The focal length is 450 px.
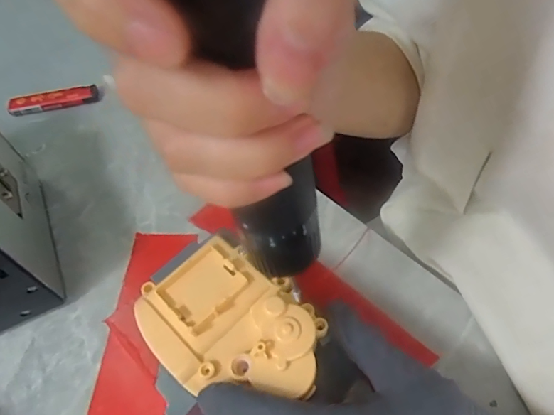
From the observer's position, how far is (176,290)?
9.63 inches

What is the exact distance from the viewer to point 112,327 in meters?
0.291

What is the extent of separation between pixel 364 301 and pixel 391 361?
0.066 metres

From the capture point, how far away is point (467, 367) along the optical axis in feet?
0.862

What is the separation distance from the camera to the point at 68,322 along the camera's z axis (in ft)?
0.994

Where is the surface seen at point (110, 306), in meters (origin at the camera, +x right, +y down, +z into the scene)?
(-0.113, 0.067, 0.305)

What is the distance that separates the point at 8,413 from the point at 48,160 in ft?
0.669

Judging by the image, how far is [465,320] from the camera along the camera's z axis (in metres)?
0.279

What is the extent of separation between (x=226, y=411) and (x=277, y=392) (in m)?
0.024

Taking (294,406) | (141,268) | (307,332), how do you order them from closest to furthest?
(294,406) → (307,332) → (141,268)

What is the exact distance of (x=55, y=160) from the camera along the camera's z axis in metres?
0.386

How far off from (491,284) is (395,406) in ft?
0.397

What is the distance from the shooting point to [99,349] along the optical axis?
11.49 inches

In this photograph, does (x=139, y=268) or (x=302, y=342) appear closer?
(x=302, y=342)

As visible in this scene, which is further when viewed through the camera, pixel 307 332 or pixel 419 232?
pixel 419 232

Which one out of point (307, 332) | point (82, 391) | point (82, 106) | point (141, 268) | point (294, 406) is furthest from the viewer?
point (82, 106)

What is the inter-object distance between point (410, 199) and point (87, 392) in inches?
10.08

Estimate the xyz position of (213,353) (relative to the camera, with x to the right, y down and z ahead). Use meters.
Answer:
(-0.032, 0.074, 0.227)

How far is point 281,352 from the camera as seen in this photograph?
21.5 cm

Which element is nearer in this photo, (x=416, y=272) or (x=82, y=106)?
(x=416, y=272)

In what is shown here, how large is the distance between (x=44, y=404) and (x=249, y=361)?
0.483 feet

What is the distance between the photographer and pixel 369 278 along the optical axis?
295 millimetres

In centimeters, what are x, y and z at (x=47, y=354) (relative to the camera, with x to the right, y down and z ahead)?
(-14.8, 9.5, 29.2)
